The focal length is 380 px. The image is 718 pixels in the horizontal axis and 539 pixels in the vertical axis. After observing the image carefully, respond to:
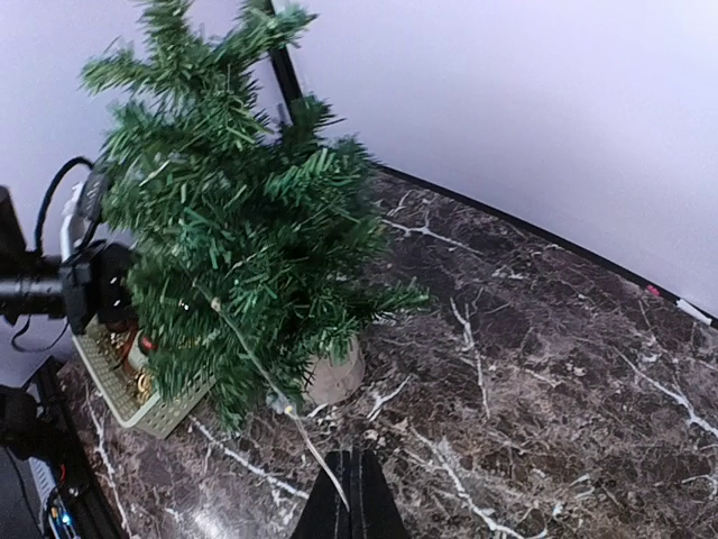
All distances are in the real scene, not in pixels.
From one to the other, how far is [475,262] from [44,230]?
2.260 feet

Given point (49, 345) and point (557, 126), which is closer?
point (557, 126)

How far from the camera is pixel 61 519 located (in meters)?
0.373

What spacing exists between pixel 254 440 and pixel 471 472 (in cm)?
25.5

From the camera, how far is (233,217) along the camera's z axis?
0.574ft

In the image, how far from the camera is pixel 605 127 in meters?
0.372

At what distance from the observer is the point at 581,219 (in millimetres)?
489

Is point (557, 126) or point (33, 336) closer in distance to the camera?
point (557, 126)

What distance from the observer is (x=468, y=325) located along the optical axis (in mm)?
467

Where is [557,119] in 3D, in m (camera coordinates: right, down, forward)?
(0.266, -0.193, 0.417)

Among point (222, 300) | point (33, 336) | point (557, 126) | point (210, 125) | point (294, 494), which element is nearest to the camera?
point (210, 125)

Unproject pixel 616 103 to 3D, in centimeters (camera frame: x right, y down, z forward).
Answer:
(30.9, -19.2, 34.1)

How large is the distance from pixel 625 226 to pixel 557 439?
302 mm

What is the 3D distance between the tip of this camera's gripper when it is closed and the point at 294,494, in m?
0.348

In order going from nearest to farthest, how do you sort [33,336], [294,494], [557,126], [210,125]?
[210,125], [294,494], [557,126], [33,336]

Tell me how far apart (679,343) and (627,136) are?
0.896 feet

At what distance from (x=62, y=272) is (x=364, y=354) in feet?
1.149

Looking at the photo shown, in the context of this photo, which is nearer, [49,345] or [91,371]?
[91,371]

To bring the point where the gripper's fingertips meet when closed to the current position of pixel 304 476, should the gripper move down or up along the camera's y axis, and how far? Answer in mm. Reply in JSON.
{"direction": "down", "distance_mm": 179}

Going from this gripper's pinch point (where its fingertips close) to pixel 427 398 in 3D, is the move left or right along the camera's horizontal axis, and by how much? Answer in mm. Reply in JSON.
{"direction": "right", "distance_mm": 90}

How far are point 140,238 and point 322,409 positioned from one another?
329 millimetres

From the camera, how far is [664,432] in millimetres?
310

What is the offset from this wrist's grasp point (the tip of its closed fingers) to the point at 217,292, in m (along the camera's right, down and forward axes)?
(-0.064, -0.041, 0.084)

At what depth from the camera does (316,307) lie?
0.670ft

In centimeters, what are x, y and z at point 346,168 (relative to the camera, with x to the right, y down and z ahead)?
(-0.1, -4.9, 18.2)

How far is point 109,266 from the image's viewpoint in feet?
0.928

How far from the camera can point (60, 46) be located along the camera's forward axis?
39.5cm
